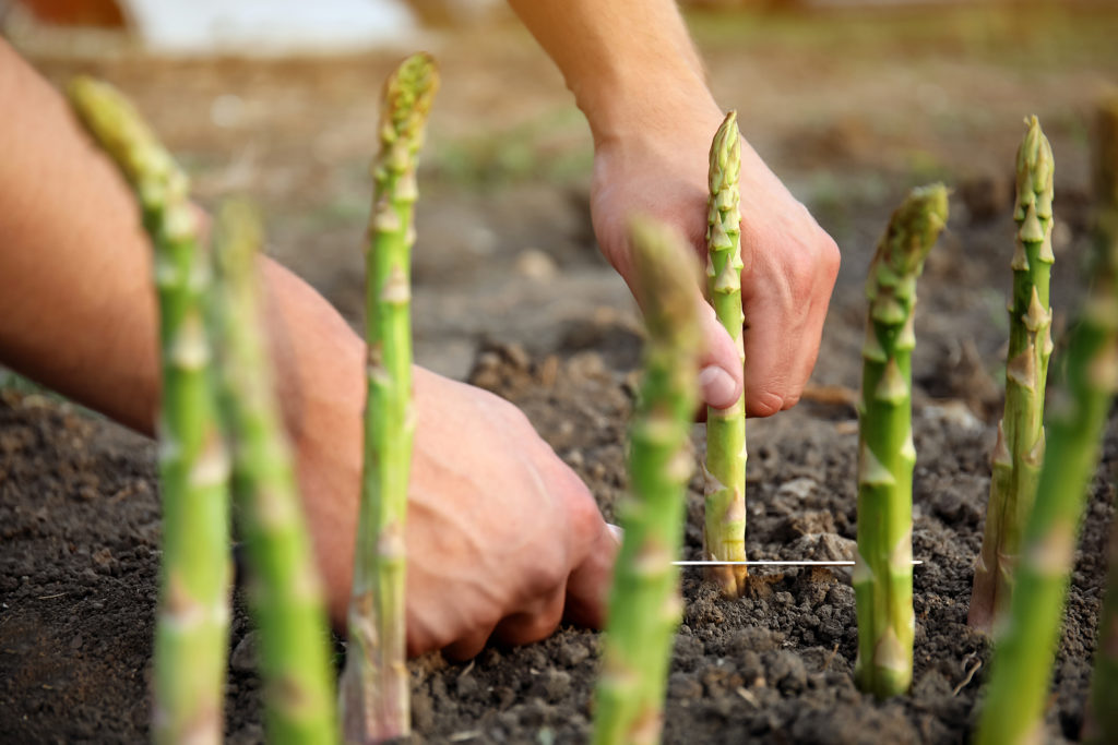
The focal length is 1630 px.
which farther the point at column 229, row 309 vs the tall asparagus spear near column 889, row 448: the tall asparagus spear near column 889, row 448
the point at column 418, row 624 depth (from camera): 62.7 centimeters
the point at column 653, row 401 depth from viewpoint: 49.0 centimeters
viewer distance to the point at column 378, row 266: 55.1 centimeters
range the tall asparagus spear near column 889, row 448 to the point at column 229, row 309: 23.1 centimeters
